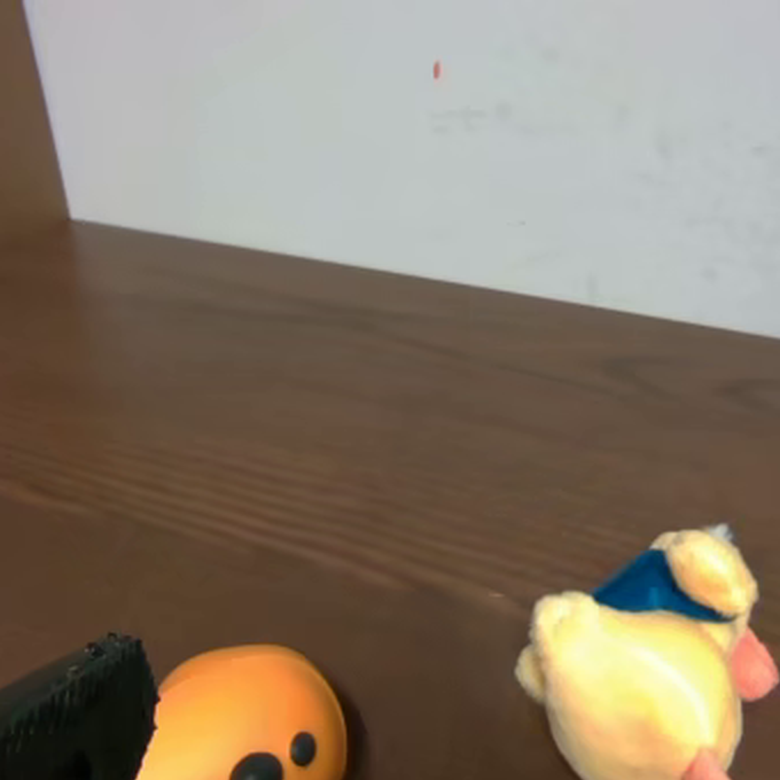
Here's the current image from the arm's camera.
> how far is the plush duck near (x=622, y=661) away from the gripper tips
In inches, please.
6.0
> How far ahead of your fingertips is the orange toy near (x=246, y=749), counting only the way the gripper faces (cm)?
6.7
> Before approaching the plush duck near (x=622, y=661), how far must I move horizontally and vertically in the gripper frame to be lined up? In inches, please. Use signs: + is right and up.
[1.6, -4.0]
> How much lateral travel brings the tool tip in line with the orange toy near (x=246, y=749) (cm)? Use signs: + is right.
-6.5
